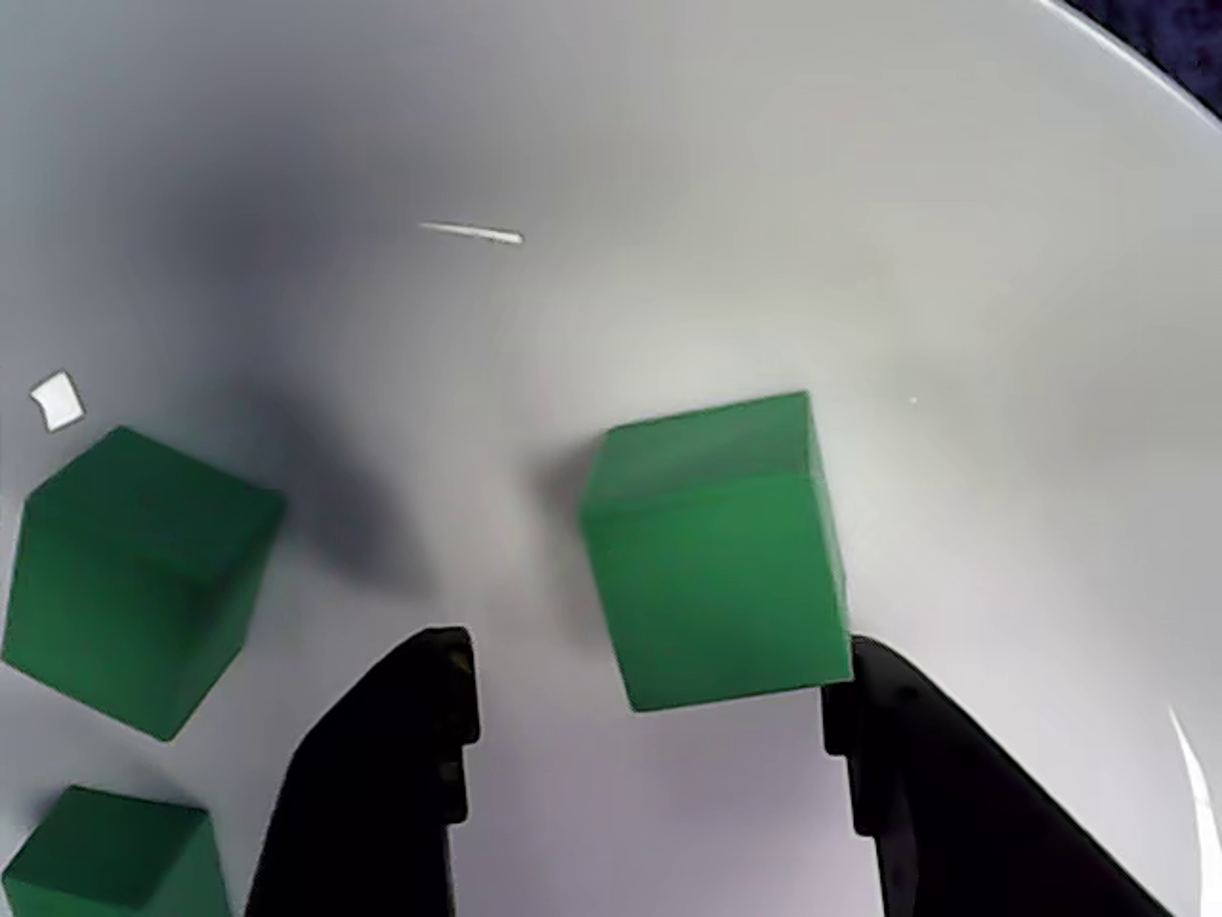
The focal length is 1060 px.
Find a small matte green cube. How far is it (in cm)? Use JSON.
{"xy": [707, 511], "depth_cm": 8.2}
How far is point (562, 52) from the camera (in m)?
0.086
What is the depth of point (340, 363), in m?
0.099
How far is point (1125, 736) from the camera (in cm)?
11.0
